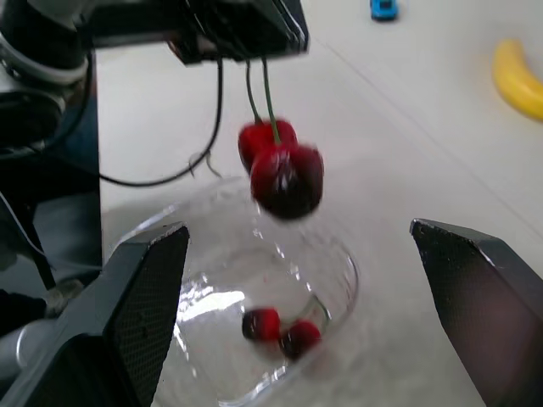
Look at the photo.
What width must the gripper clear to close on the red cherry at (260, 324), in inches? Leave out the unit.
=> 1
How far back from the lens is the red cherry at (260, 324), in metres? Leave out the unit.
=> 0.25
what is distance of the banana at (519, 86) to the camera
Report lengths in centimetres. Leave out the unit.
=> 40
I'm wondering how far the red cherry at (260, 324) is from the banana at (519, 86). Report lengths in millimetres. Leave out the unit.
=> 420
